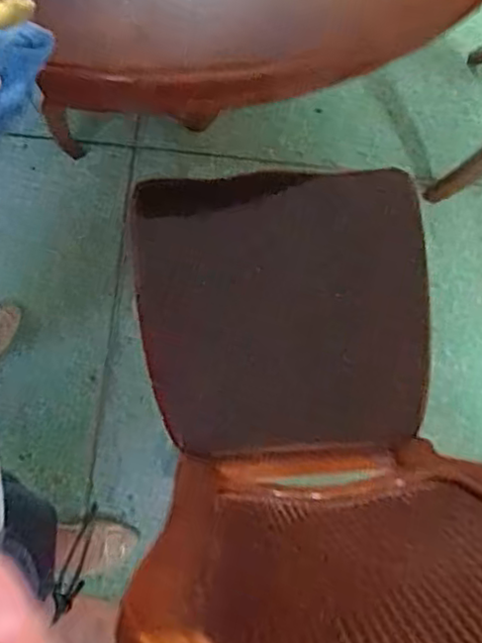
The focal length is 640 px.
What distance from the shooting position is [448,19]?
2.421 ft

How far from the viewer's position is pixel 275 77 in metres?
0.672

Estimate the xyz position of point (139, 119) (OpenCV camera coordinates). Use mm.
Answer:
(-237, -474, 1415)

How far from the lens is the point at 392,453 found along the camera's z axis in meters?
0.973

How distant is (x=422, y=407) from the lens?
3.306ft

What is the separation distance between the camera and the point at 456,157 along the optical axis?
151.3 cm

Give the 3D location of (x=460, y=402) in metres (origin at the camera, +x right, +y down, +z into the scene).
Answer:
(0.468, 0.156, 1.496)

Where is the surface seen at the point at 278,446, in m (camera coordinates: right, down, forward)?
(0.049, 0.168, 0.980)

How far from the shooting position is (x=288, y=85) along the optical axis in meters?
0.687

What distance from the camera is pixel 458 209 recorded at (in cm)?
152.4

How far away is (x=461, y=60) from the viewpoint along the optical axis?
1.562m

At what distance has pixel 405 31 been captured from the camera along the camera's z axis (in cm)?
73.6
